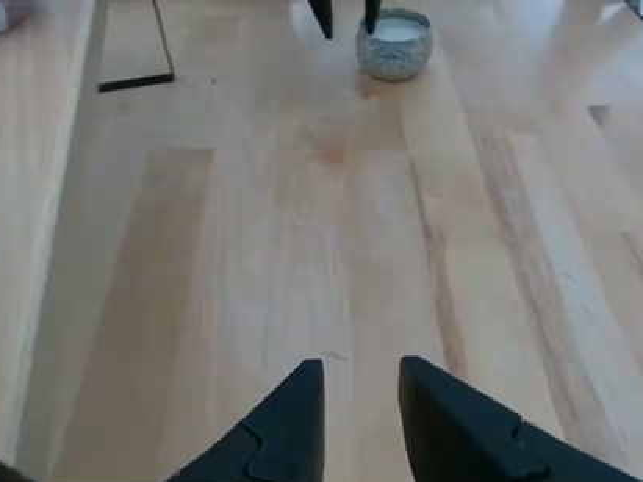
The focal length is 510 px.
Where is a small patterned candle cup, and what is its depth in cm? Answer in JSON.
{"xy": [396, 47], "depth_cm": 40.0}
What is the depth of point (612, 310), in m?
0.27
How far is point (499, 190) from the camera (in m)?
0.33
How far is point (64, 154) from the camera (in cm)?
13.9
